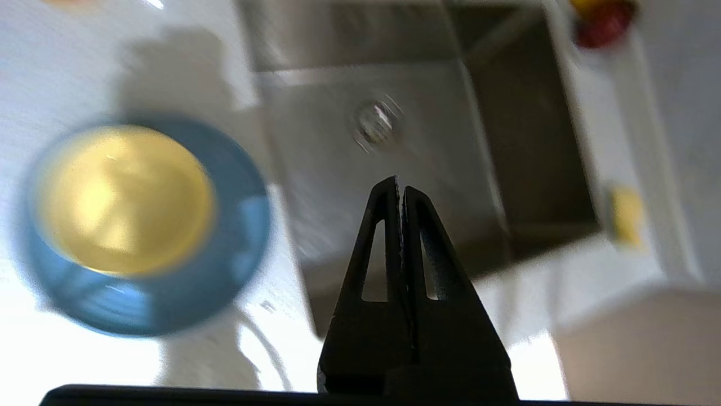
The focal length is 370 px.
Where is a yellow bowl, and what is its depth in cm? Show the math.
Position in the image: (126, 193)
Endpoints: (100, 272), (155, 131)
Apparent size = sqrt((155 - 100)**2 + (272 - 131)**2) = 151 px
True size ~ 12.2 cm
Depth = focal length * true size / apparent size = 370 * 12.2 / 151 = 29.9 cm
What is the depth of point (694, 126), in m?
0.56
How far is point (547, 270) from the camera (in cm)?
53.1
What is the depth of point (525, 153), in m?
0.70
